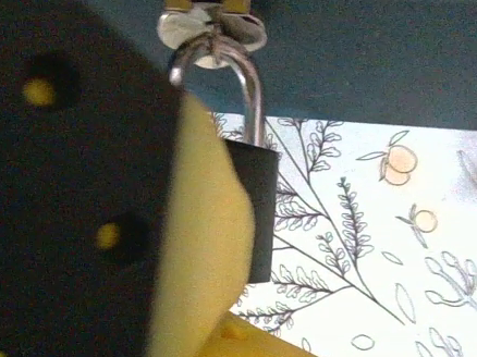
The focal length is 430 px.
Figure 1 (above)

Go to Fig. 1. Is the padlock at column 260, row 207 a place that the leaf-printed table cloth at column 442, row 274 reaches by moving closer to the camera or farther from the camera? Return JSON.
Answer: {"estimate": "closer"}
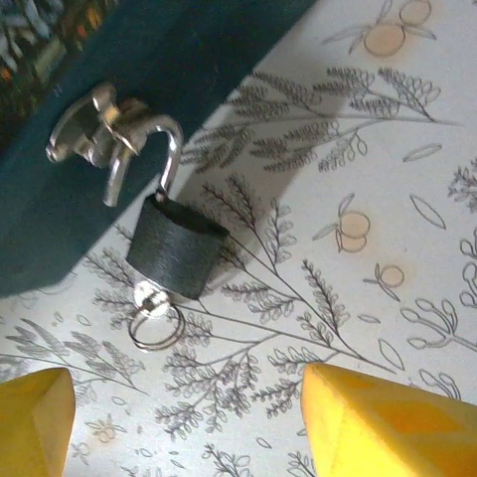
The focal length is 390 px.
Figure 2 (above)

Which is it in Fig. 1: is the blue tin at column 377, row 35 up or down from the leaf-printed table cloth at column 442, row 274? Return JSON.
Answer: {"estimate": "up"}
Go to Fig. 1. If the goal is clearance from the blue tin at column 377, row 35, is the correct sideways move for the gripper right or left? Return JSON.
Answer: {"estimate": "left"}
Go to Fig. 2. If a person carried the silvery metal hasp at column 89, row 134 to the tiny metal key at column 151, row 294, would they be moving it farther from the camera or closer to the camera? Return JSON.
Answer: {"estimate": "farther"}
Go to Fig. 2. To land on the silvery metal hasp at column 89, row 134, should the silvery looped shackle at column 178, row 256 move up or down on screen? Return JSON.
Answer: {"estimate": "up"}
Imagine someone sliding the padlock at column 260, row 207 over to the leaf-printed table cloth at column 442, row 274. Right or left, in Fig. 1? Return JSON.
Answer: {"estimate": "right"}
